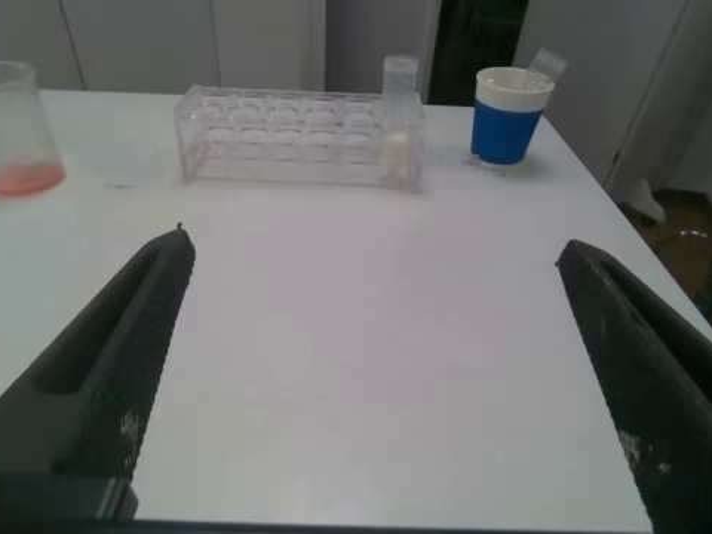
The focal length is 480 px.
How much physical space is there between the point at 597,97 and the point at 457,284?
141.0 cm

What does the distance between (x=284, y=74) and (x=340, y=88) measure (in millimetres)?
304

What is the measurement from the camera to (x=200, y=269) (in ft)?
1.240

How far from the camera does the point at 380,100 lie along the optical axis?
0.482 meters

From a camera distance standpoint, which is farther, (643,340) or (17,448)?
(643,340)

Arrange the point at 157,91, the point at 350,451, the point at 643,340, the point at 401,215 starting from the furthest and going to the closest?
1. the point at 157,91
2. the point at 401,215
3. the point at 350,451
4. the point at 643,340

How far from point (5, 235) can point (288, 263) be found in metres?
0.248

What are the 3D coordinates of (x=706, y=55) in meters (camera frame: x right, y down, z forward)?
(1.066, -0.642, 1.500)

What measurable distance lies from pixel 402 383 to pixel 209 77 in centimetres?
130.7

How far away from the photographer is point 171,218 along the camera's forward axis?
1.412 ft

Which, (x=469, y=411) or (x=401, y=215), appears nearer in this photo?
(x=469, y=411)

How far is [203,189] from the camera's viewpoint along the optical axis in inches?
18.58

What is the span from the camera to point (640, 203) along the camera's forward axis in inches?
69.73

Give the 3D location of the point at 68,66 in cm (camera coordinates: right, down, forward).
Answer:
(-81.3, -56.9, 132.5)

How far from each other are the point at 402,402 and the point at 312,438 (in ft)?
0.196

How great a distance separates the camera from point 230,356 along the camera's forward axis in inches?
12.34

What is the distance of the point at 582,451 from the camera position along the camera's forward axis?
27.7cm

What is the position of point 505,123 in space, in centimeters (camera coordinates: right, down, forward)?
(15.2, -14.6, 49.8)

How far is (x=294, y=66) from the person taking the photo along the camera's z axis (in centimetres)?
109.1

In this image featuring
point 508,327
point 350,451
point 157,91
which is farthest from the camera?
point 157,91

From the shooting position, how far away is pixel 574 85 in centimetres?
150.2

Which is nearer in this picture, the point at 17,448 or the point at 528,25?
the point at 17,448

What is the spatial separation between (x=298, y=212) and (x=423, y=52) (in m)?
0.880
